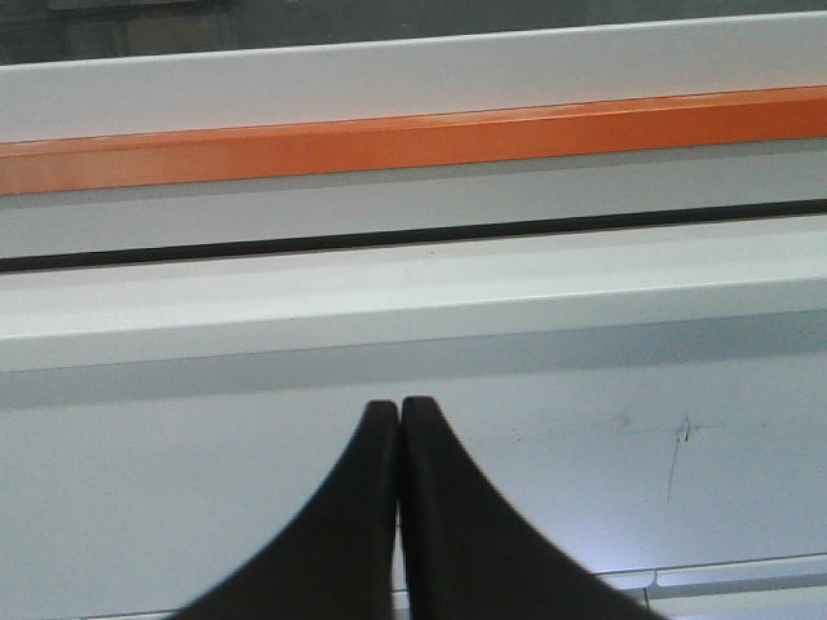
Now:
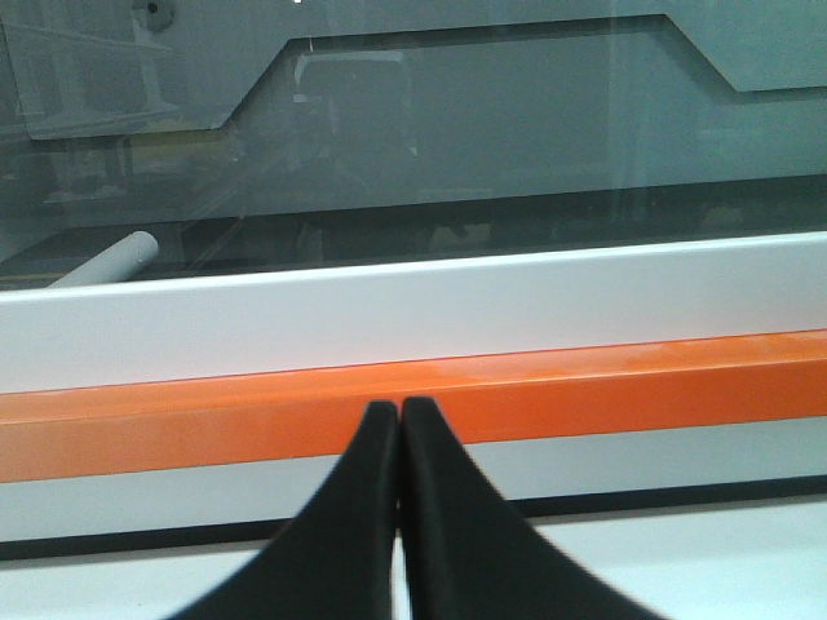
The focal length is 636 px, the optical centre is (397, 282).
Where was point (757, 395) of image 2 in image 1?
[643, 134]
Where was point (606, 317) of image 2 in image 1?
[543, 82]
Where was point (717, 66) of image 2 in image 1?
out of view
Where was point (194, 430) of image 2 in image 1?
[255, 153]
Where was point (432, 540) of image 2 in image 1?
on the gripper
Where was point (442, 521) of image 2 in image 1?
on the gripper
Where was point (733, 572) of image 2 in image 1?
[621, 259]
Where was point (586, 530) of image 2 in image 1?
[525, 243]
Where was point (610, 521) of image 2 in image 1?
[542, 238]
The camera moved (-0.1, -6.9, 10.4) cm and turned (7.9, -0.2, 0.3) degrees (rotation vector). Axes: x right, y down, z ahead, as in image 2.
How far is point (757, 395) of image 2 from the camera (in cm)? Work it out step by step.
Same point in image 1: (643, 134)
Lens distortion: small
Without the rotation = (643, 134) rotated by (-7.9, 0.2, -0.3) degrees = (640, 223)
Parallax in y = 223 − 395 = -172 px
Pixels from centre = 223 − 282 = -59 px
Depth = (focal length × move down − pixels from centre × move ahead) ÷ parallax = (636 × (-6.9) − (-59) × 10.4) ÷ (-172) = (-4388.4 − (-613.6)) ÷ (-172) = -3774.8 ÷ (-172) = 21.9 cm
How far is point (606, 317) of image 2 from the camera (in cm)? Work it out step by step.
Same point in image 1: (543, 82)
Lens distortion: small
Without the rotation = (543, 82) rotated by (-7.9, 0.2, -0.3) degrees = (540, 174)
Parallax in y = 174 − 317 = -143 px
Pixels from centre = 174 − 282 = -108 px
Depth = (focal length × move down − pixels from centre × move ahead) ÷ parallax = (636 × (-6.9) − (-108) × 10.4) ÷ (-143) = (-4388.4 − (-1123.2)) ÷ (-143) = -3265.2 ÷ (-143) = 22.8 cm
